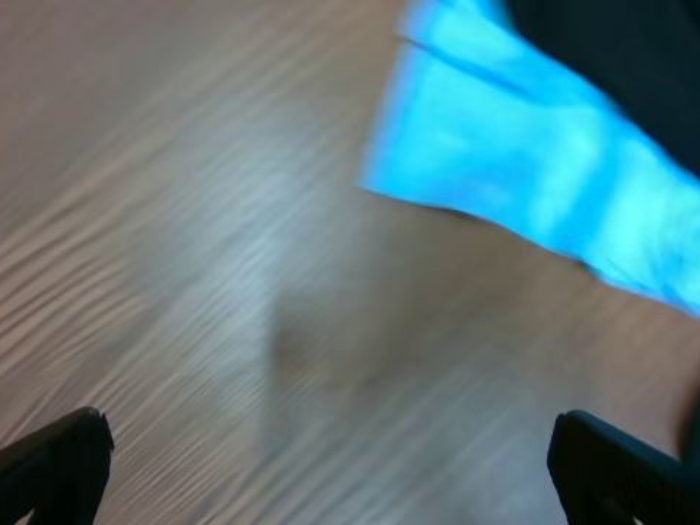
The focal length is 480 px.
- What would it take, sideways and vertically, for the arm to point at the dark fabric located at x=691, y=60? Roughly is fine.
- Right: 7 in / up: 3 in.
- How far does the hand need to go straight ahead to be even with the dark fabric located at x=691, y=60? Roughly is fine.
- ~7 in.
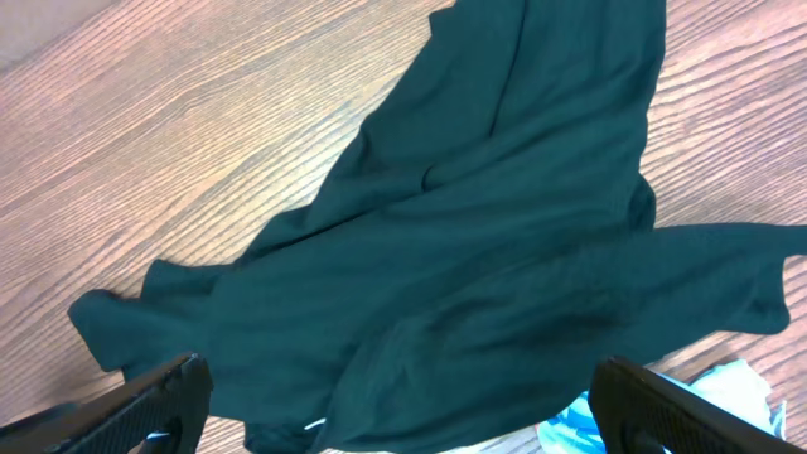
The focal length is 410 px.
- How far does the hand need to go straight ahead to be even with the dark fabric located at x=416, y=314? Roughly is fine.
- ~8 in.
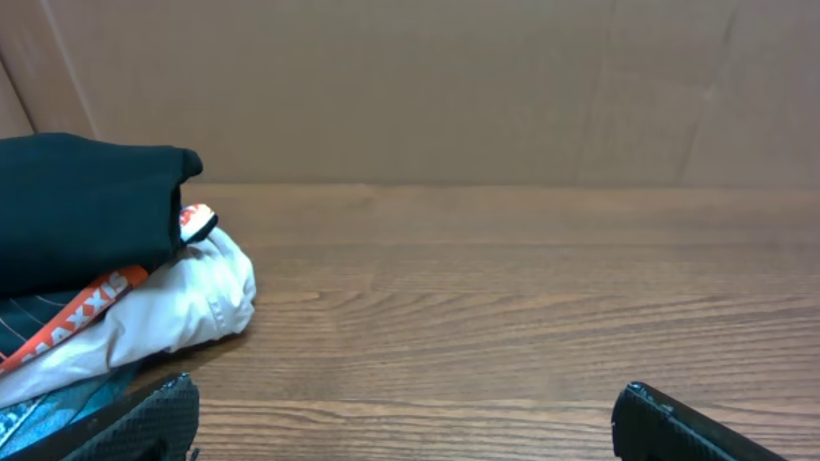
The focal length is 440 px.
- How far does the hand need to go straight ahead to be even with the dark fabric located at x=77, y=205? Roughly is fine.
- ~6 in.
